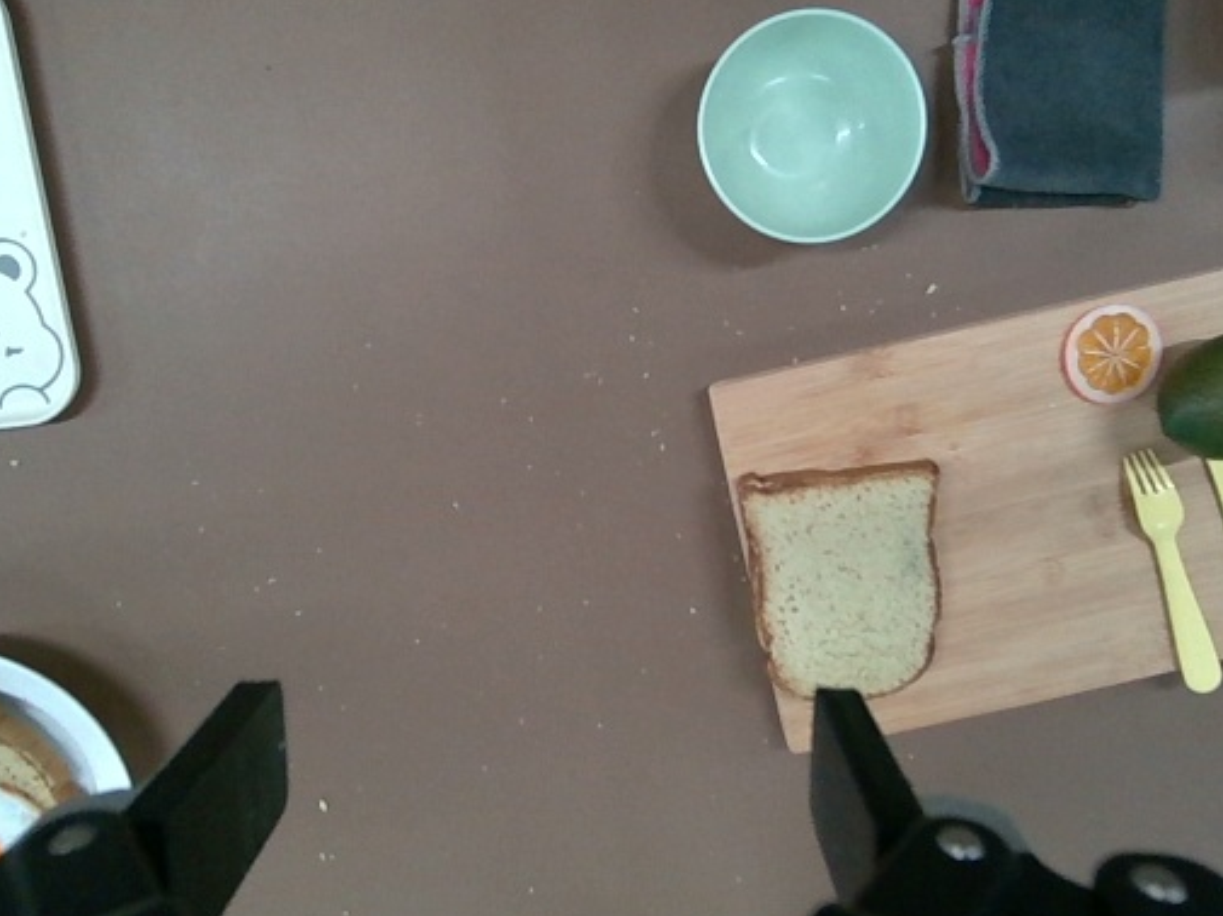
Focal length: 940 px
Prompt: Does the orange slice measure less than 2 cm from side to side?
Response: no

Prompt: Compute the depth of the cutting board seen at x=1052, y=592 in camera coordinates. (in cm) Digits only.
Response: 56.7

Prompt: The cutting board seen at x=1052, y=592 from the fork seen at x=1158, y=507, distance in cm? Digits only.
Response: 7.9

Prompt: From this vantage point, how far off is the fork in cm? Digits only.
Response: 54.6

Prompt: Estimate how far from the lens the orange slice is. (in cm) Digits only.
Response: 54.0

